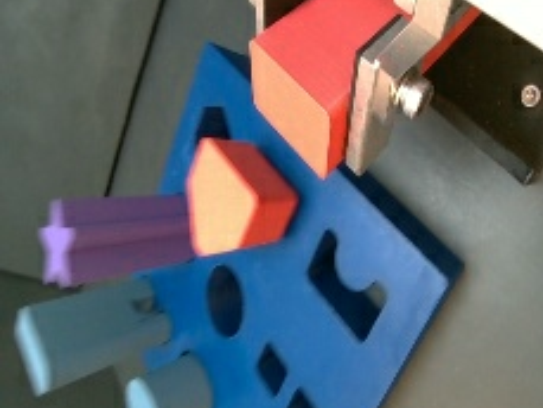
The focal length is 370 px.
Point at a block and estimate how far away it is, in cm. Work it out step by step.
Position in the image: (238, 200)
Edges: (188, 196), (297, 196)
Span in the image = 297 − 188 = 109 px
True span ≈ 7.0 cm
Distance = focal length × true span / span in the image = 370 × 7.0 / 109 = 23.8 cm
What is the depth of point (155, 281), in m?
0.345
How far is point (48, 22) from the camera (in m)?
0.398
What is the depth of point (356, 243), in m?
0.229
